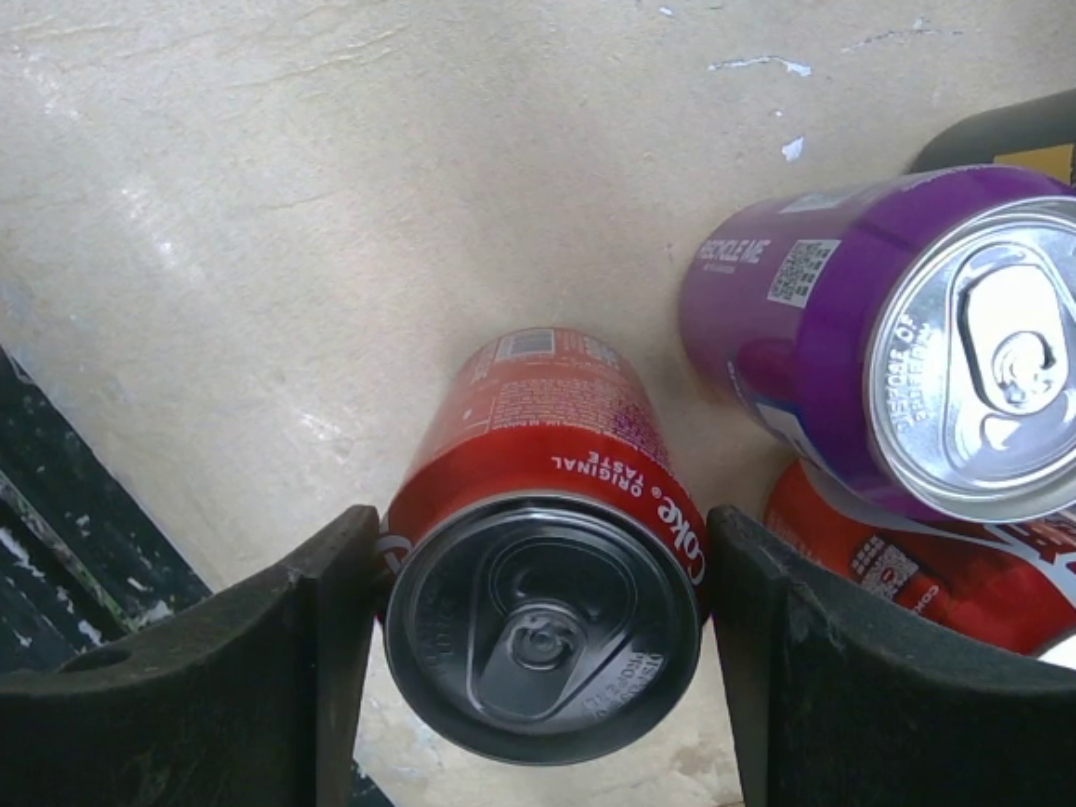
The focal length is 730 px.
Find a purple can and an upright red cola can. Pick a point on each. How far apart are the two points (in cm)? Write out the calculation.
Purple can: at (911, 350), depth ~ 11.8 cm
Upright red cola can: at (539, 545), depth ~ 11.7 cm
Difference in the image plane ~ 6.8 cm
Depth difference = 11.8 - 11.7 = 0.1 cm
Total distance = sqrt(difference in the image plane**2 + depth difference**2) = sqrt(6.8**2 + 0.1**2) = 6.8 cm
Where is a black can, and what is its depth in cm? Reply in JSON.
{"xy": [1058, 125], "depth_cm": 15.8}
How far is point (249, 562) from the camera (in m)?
0.240
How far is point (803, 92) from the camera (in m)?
0.211
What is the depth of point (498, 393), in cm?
14.7
